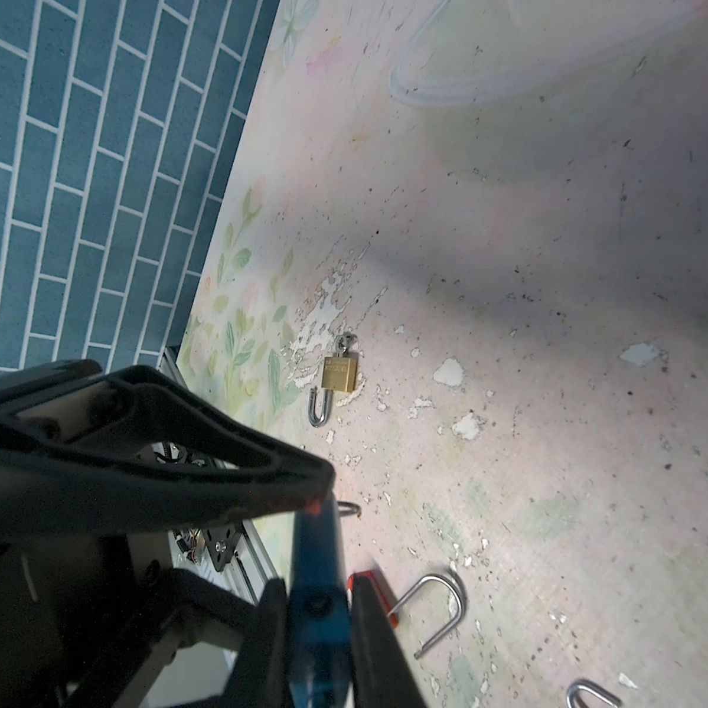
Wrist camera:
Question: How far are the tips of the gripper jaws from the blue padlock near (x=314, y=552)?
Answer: 11 millimetres in a straight line.

